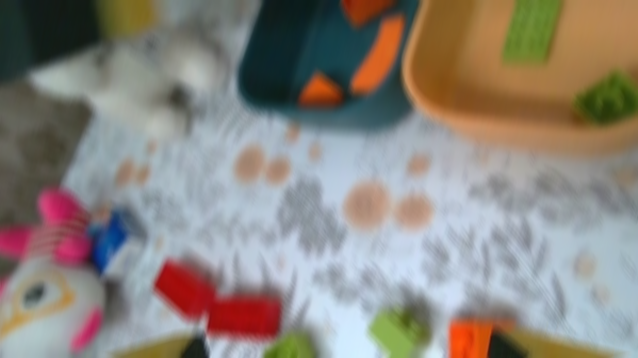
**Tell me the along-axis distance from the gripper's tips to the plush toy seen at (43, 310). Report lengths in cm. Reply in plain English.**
Roughly 24.8 cm.

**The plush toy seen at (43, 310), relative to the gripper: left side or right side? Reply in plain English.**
Left.

